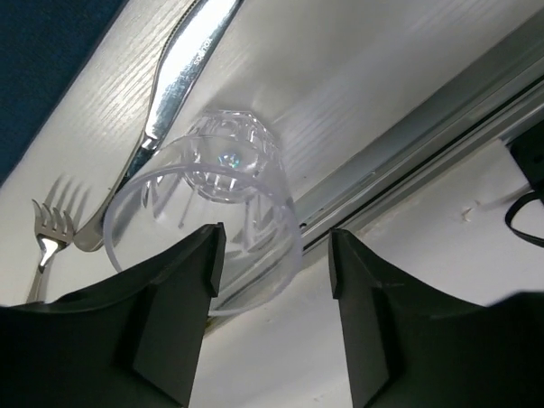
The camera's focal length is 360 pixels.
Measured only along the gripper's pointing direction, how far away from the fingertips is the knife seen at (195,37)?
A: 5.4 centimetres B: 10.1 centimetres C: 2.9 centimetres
B
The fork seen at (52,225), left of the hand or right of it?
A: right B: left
B
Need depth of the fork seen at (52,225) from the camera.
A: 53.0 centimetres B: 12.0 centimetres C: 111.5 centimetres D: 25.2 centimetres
D
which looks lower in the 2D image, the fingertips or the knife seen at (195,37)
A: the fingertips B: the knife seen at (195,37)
A
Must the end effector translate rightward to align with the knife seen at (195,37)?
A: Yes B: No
B
